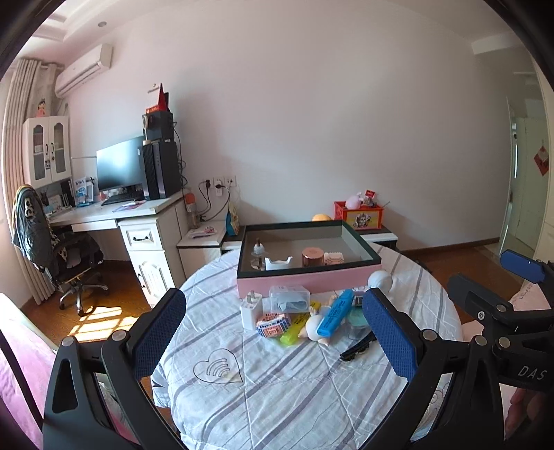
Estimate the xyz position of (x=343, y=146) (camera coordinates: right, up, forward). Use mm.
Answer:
(528, 607, 1441)

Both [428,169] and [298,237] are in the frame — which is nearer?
[298,237]

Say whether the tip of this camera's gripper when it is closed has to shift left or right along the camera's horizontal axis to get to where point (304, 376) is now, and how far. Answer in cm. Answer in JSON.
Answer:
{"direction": "right", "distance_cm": 4.0}

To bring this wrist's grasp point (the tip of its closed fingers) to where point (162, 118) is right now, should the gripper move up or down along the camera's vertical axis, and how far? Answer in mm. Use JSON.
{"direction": "up", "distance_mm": 750}

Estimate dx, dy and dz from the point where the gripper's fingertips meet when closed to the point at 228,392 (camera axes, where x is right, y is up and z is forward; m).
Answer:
(-0.053, -0.165, 0.069)

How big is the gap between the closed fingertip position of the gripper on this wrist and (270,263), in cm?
26.9

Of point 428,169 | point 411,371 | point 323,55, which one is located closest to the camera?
point 411,371

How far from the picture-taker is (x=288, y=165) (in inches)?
58.75

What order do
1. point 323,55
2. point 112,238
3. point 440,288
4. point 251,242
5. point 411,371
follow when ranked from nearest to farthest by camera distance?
point 411,371
point 440,288
point 251,242
point 323,55
point 112,238

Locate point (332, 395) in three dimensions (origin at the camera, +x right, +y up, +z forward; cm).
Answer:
(7.1, -19.8, 18.7)

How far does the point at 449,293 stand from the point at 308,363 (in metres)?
0.210

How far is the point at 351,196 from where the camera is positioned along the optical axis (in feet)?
4.816

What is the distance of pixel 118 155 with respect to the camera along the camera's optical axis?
126.9 centimetres

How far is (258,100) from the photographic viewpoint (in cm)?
132.7

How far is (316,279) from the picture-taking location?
37.8 cm

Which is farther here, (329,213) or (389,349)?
(329,213)

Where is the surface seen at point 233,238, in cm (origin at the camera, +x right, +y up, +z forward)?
(-26.0, -6.9, 142.4)

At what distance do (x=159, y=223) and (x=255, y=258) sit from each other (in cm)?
84.1

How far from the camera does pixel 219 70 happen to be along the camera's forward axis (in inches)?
48.61

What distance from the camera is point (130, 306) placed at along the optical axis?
129.2cm

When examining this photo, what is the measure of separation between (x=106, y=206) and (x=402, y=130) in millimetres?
2450

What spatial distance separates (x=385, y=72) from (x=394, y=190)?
1.028m

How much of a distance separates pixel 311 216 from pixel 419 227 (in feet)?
3.550

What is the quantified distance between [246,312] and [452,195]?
2.267 meters

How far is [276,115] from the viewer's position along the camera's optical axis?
1.368 m

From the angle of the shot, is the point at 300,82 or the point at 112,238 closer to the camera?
the point at 300,82

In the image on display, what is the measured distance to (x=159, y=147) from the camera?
1.111 meters
